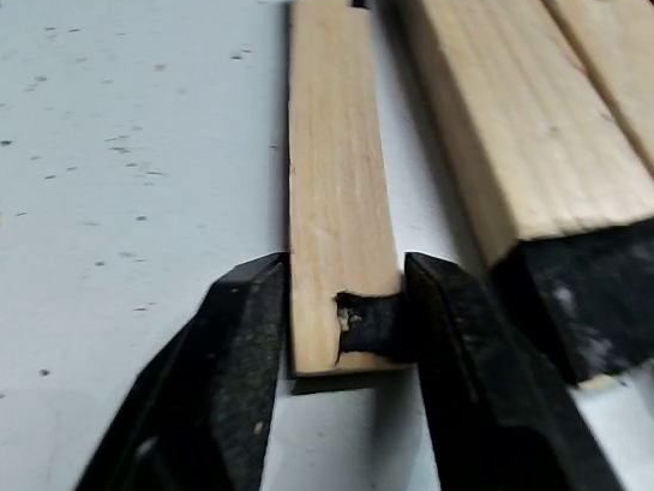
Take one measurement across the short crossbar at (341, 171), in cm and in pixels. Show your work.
Actual span ≈ 2.6 cm
Endpoints: (289, 173), (383, 170)
Apparent span = √((383 - 289)² + (173 - 170)²) = 94 px
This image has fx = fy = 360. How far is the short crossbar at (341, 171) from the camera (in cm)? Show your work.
Distance = focal length × actual span / apparent span = 360 × 2.6 / 94 = 10.0 cm
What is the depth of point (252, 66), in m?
0.128
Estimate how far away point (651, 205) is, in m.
0.089
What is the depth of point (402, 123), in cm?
12.3
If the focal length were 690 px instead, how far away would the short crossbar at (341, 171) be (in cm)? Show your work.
Distance = focal length × actual span / apparent span = 690 × 2.6 / 94 = 19.1 cm
